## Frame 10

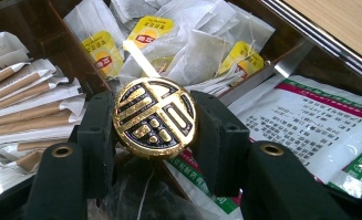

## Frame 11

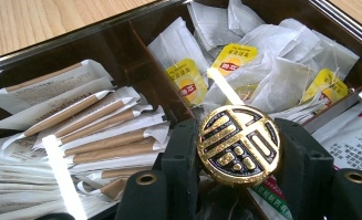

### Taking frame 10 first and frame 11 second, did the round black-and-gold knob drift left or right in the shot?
Right.

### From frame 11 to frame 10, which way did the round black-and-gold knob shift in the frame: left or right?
Left.

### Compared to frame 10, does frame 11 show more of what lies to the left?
Yes.

